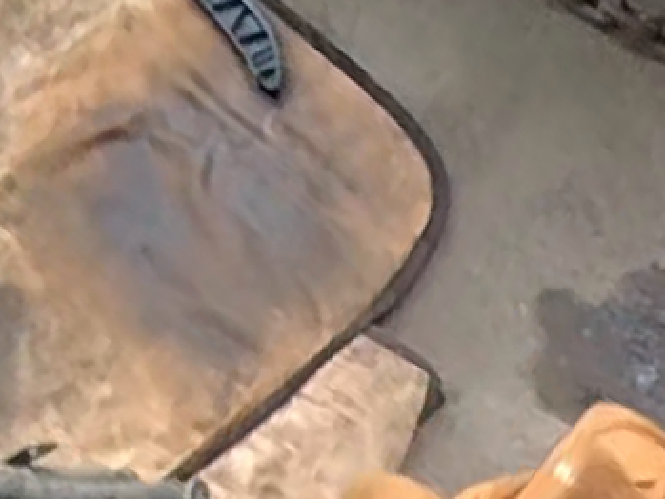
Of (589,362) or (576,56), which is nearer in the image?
(589,362)

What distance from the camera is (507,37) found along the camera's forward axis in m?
1.005

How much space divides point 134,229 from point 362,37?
10.01 inches

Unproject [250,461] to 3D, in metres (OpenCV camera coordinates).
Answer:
(-0.058, 0.151, 0.832)

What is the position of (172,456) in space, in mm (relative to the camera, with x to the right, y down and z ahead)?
(-114, 147, 842)

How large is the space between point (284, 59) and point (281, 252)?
7.19 inches

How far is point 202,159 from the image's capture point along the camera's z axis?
0.984m

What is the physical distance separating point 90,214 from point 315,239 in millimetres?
191

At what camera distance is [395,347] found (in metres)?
0.866

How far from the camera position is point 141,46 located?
41.40 inches

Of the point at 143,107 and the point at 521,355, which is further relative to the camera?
the point at 143,107

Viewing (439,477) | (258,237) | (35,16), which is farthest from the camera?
(35,16)

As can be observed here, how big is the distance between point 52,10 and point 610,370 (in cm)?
59.1

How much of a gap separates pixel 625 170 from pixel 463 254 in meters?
0.148

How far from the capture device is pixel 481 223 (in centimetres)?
92.6

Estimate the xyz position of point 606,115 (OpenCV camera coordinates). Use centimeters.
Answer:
(22.5, -11.0, 95.2)

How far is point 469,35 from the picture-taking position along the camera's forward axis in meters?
1.011

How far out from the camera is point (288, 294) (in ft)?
2.970

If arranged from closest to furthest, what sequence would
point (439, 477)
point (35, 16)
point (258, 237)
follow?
1. point (439, 477)
2. point (258, 237)
3. point (35, 16)

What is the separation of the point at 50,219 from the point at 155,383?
18.7 cm

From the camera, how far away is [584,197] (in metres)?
0.921

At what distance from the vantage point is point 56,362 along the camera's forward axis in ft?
2.969

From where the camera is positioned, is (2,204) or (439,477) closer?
(439,477)
